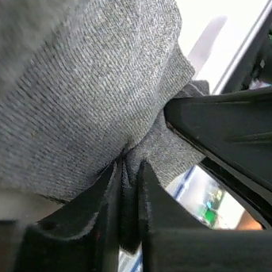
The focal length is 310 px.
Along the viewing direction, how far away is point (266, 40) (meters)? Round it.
0.35 m, roughly.
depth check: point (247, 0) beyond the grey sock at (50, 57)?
Yes
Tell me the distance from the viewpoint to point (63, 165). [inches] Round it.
5 in from the camera.
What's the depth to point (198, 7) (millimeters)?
I'd estimate 166 mm.
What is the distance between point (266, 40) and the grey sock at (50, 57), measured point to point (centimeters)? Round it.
About 33 cm, straight-line.
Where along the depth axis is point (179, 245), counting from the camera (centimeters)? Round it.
The camera is 4 cm from point (179, 245).
